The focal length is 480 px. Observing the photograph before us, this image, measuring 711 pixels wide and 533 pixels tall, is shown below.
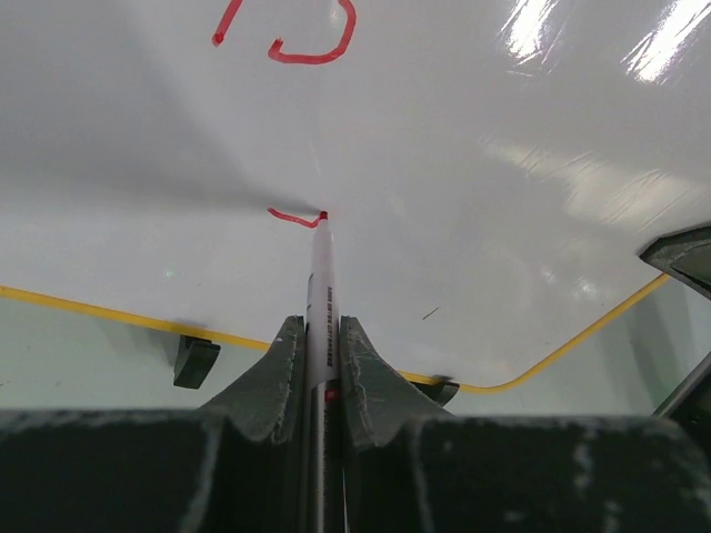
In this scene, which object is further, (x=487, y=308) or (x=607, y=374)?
(x=607, y=374)

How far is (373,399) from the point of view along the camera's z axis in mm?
83

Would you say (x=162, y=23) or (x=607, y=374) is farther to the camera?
(x=607, y=374)

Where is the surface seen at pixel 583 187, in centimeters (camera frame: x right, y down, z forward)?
(9.3, -3.3, 20.0)

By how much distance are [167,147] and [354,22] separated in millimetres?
72

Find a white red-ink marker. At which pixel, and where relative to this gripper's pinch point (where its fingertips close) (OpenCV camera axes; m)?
[320,267], offset (-0.003, -0.019, 0.012)

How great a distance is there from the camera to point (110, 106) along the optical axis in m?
0.142

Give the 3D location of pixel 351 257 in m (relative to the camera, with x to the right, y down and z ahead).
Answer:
(-0.002, -0.004, 0.208)

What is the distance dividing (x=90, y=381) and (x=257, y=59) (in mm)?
175

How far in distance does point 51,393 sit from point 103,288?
65 millimetres

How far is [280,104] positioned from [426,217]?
0.077 metres

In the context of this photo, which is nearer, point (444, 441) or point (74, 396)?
point (444, 441)

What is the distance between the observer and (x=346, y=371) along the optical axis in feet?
0.320

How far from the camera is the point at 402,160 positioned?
0.576 ft

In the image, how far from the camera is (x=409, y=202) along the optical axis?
0.191 metres

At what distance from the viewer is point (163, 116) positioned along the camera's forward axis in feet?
0.485

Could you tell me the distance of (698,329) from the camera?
504 mm

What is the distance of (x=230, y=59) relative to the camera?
5.45 inches
